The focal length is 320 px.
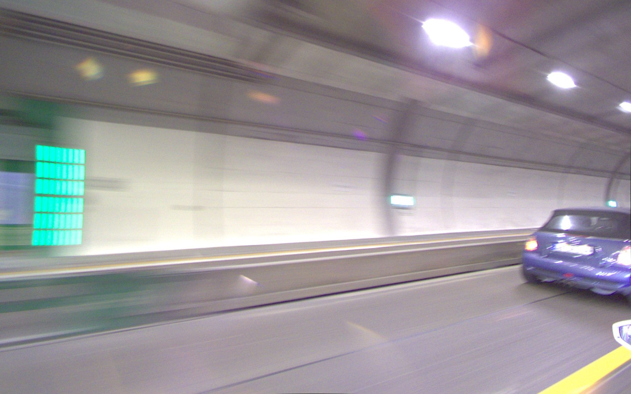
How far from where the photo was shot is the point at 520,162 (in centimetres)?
1619

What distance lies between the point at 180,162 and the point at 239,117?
1.91 m

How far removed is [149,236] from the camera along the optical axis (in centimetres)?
799

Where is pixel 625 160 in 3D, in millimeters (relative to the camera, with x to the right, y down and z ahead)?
(20792, -2504, 21861)

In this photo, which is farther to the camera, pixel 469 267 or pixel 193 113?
pixel 193 113

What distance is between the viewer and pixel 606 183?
21928 mm

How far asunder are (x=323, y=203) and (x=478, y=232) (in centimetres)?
732

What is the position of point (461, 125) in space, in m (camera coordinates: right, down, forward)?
(5.70, -2.82, 12.84)

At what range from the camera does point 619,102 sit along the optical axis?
12040mm

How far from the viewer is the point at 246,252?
8237 mm

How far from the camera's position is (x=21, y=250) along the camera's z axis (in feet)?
25.3

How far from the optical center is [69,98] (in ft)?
22.8

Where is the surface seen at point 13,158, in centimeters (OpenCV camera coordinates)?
(-720, -94, 765)

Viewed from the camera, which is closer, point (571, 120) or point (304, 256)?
point (304, 256)

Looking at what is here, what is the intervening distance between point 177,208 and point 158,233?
76 cm

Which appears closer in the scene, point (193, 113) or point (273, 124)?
point (193, 113)

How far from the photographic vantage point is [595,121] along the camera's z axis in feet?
47.1

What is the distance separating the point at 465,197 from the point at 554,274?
10.9 metres

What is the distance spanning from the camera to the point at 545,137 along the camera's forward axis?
15.9 m

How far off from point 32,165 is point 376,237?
985 centimetres

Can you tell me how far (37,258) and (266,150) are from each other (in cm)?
575

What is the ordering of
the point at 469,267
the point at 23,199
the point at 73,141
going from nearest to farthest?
the point at 469,267 → the point at 73,141 → the point at 23,199

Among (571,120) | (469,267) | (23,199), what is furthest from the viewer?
(571,120)
